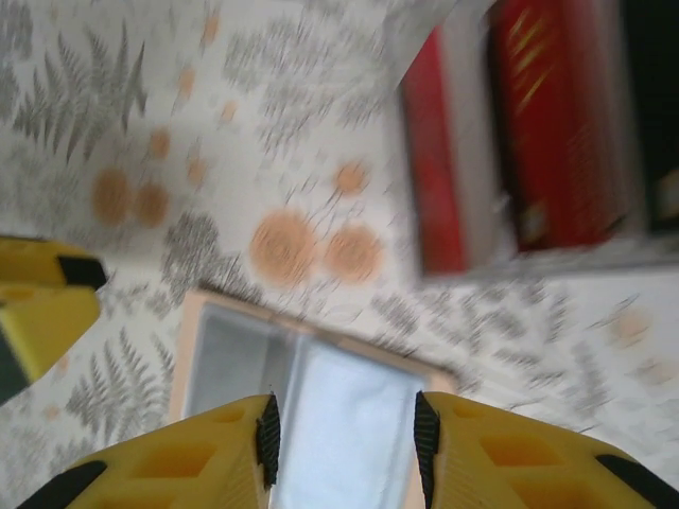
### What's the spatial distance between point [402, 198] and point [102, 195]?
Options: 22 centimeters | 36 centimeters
22 centimeters

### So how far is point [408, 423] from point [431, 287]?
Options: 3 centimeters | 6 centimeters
6 centimeters

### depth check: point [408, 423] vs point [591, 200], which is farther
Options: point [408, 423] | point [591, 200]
point [408, 423]

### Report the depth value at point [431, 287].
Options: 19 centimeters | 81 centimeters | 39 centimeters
19 centimeters

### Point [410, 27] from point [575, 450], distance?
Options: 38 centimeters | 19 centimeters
19 centimeters

